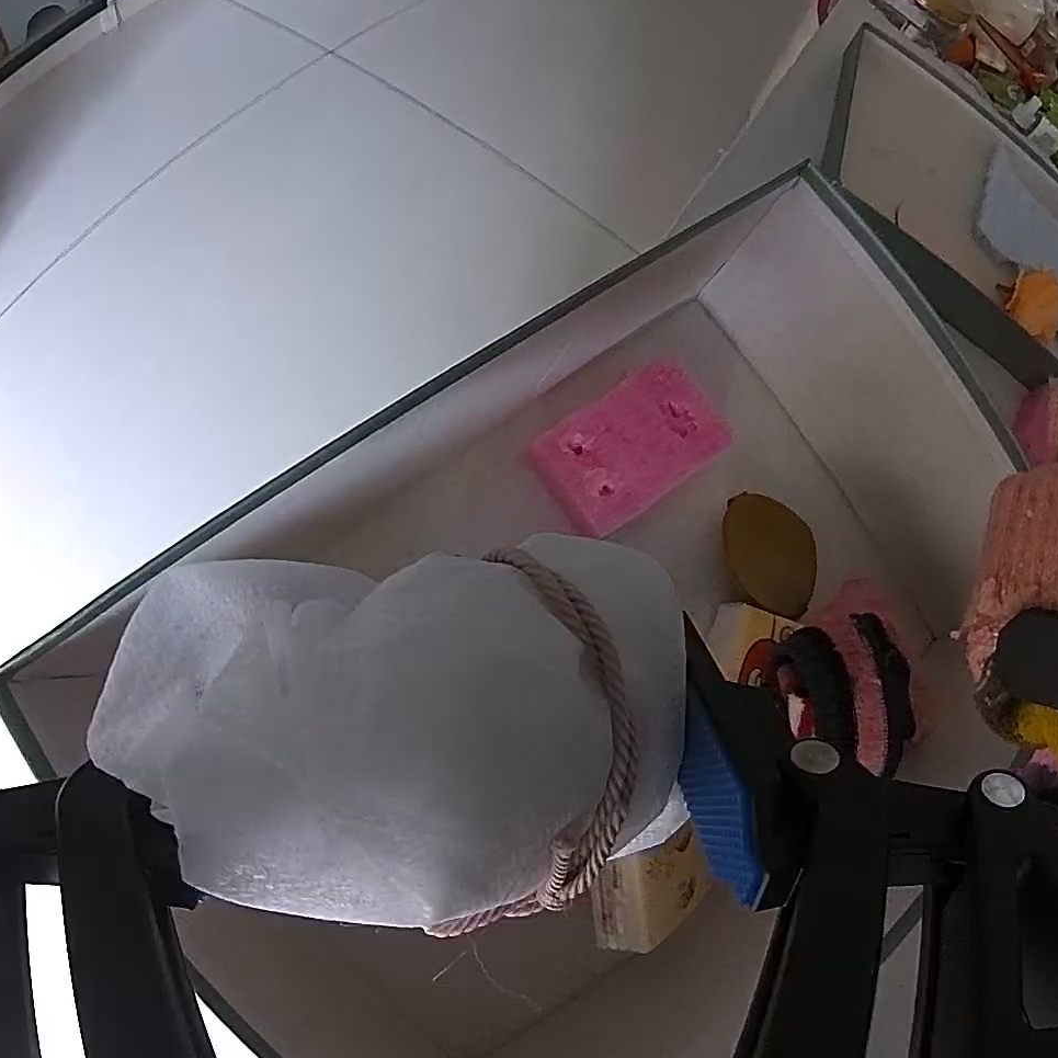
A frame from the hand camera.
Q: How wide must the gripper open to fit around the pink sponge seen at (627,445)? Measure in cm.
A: It measures about 4.1 cm.
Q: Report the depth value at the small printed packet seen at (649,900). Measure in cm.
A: The depth is 16.5 cm.
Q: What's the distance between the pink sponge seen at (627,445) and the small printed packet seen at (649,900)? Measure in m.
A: Close to 0.151 m.
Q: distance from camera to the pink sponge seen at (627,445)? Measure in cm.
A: Its depth is about 23.0 cm.
